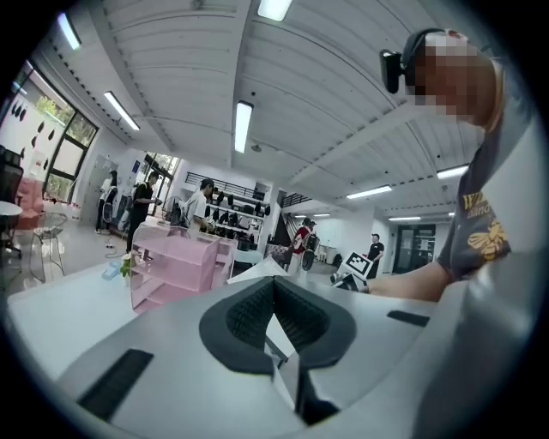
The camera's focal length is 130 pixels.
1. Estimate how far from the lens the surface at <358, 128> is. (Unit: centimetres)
154.2 cm
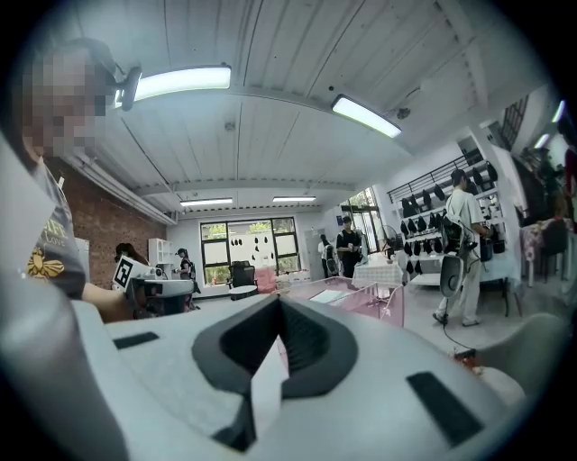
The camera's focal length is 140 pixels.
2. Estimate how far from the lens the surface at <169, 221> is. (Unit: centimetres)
336.1 cm
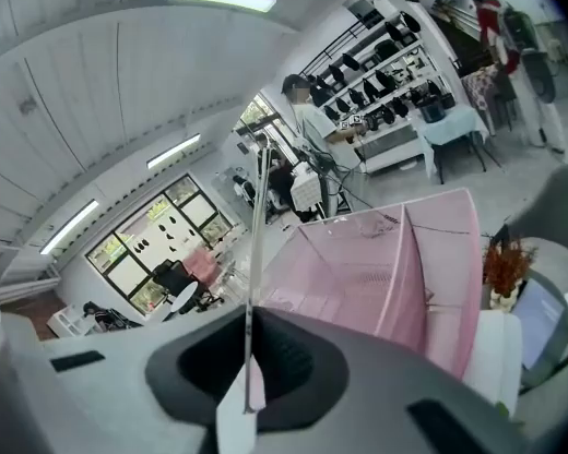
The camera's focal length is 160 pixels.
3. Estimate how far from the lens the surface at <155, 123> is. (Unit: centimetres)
181.7 cm
